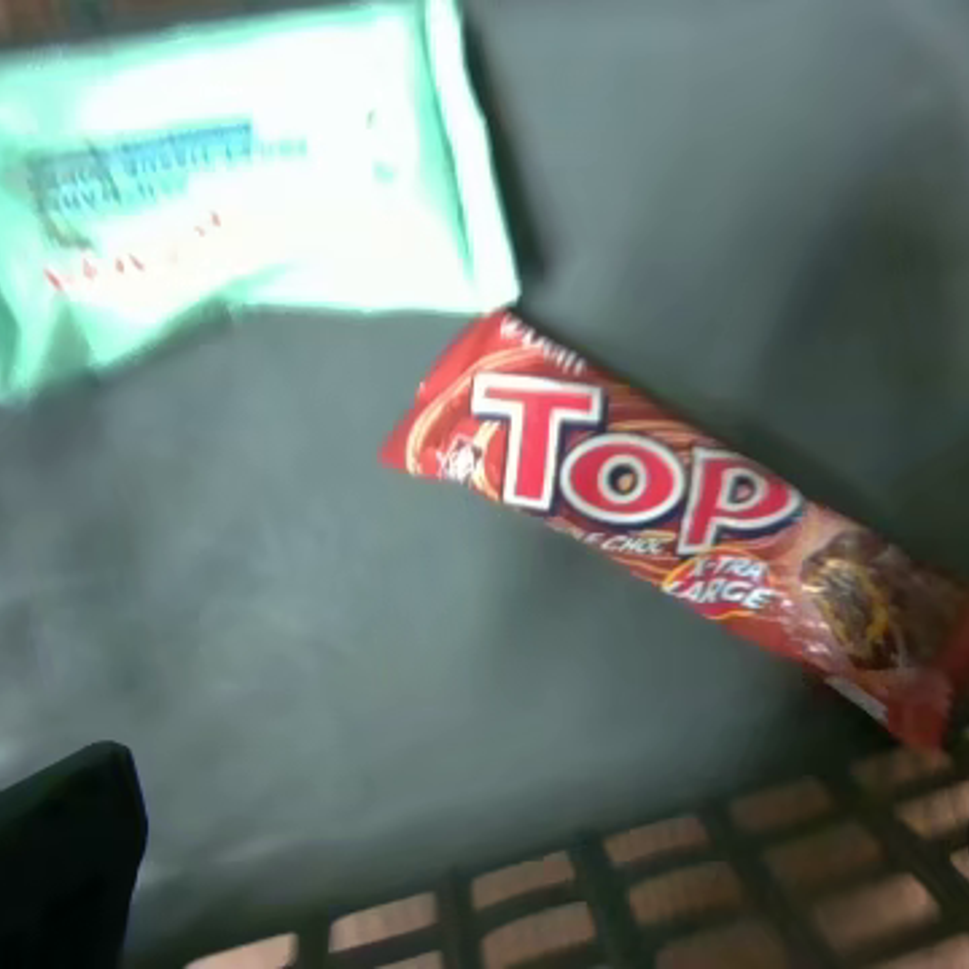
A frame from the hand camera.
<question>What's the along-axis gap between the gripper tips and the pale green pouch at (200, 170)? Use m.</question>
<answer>0.138 m.</answer>
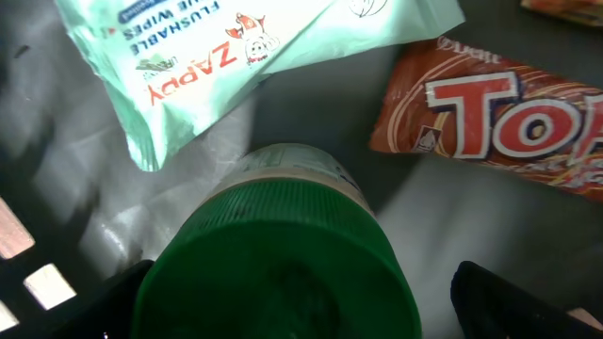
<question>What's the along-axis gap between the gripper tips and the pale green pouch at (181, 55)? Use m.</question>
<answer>0.033 m.</answer>
